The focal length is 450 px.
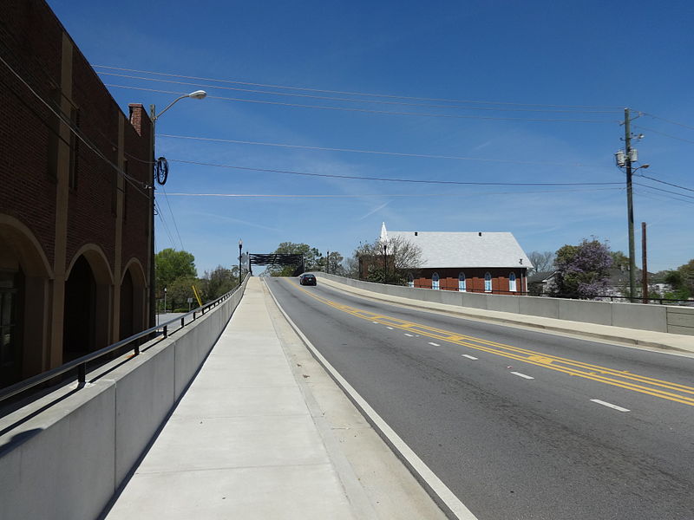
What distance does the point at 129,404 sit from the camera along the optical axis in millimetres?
4605

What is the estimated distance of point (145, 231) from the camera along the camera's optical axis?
22562mm

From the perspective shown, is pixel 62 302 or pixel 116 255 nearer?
pixel 62 302

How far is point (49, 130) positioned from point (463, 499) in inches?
490

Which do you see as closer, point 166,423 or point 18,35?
point 166,423

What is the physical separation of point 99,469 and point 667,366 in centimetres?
1154

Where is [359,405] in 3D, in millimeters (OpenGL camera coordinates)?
(209, -2419, -7469)

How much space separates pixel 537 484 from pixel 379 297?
110ft

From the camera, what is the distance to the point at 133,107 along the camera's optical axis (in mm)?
21672

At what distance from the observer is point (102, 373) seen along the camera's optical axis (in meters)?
4.36

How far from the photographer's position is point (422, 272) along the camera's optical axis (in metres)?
68.5

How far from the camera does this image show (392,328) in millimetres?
18516

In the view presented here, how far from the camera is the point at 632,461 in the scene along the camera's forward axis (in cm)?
509

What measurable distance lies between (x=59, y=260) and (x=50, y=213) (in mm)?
1308

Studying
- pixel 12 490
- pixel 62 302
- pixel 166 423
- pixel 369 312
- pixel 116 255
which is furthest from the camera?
pixel 369 312

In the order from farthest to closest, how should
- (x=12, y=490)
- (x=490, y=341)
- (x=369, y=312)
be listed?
(x=369, y=312)
(x=490, y=341)
(x=12, y=490)

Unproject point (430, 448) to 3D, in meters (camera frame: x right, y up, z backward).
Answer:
(1.05, -2.36, -5.62)

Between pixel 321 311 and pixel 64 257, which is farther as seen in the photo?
pixel 321 311

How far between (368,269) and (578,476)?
203 ft

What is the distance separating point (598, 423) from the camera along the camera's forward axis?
6352mm

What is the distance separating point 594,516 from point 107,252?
1643 cm

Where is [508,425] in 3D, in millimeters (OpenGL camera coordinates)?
(2303, -2352, -6387)

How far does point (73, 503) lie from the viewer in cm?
320
